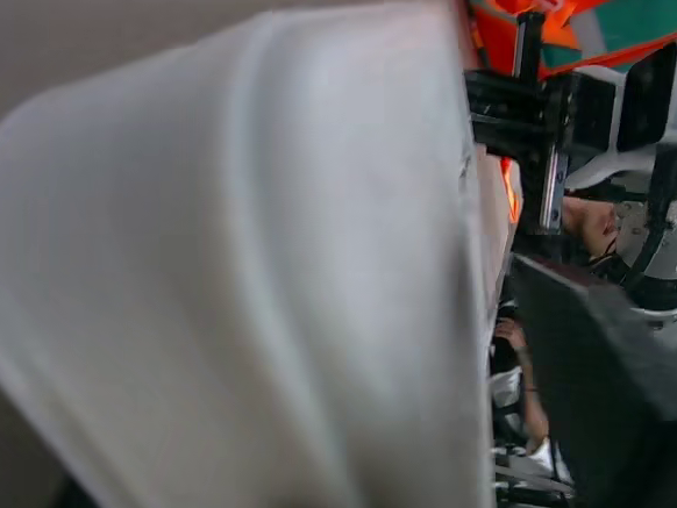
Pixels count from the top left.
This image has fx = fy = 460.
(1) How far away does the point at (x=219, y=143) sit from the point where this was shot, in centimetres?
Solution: 9 centimetres
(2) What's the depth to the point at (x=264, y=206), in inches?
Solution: 3 inches
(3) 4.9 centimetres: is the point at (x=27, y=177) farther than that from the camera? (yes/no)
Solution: Yes
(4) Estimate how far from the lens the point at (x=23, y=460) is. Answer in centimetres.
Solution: 7 centimetres
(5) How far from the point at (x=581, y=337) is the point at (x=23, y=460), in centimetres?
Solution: 9 centimetres
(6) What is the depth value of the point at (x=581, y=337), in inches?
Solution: 3 inches
